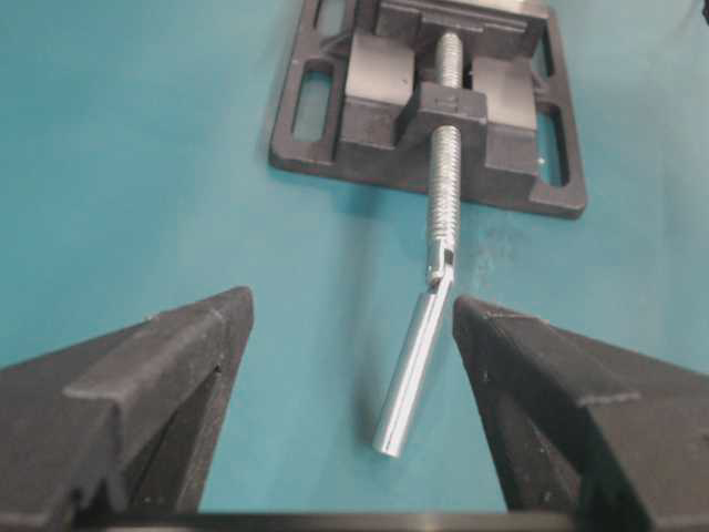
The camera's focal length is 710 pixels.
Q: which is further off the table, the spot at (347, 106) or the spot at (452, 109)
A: spot at (452, 109)
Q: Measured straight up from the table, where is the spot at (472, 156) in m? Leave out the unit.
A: 0.027
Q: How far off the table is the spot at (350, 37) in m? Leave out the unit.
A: 0.016
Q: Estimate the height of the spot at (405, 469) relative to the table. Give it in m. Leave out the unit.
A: 0.000
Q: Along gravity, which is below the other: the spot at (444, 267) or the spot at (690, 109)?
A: spot at (690, 109)
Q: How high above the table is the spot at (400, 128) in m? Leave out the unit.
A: 0.029
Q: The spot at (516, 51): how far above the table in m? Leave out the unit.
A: 0.032
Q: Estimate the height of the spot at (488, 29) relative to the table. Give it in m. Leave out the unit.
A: 0.042
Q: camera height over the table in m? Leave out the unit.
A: 0.245
